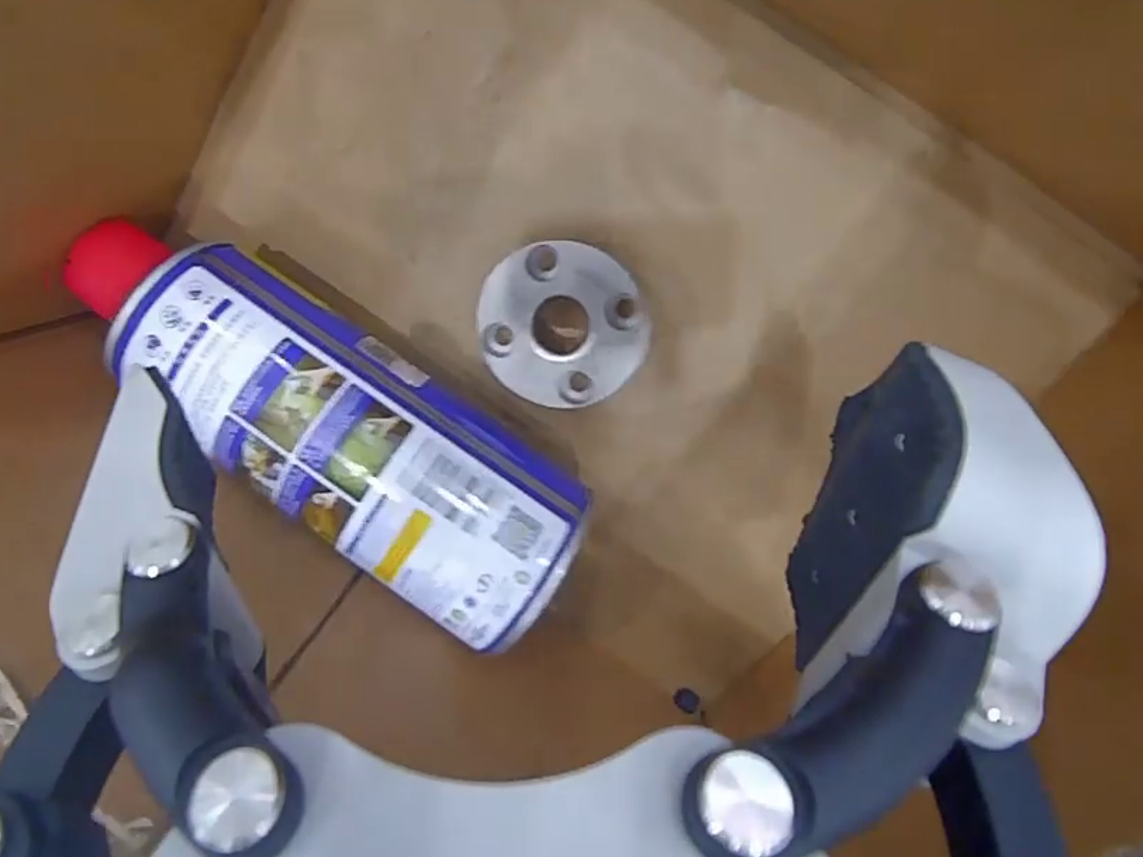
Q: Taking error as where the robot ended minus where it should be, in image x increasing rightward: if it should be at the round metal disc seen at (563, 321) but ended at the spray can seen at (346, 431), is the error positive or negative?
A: negative
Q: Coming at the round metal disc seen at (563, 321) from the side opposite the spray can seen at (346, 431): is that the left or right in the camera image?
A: right
